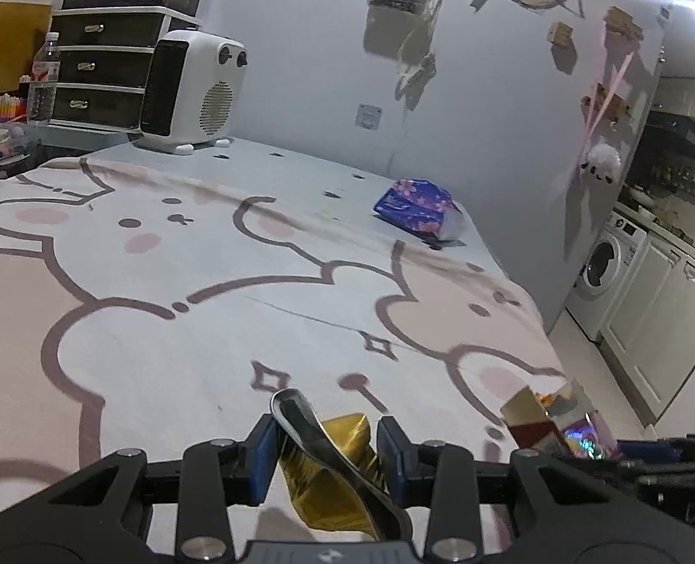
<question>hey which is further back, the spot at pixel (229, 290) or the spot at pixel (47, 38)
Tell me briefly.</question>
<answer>The spot at pixel (47, 38), I'd say.</answer>
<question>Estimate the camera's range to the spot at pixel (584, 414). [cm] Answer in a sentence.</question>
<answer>The depth is 18.7 cm.</answer>
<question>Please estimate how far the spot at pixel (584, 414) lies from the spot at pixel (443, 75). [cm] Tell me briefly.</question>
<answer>90.9 cm</answer>
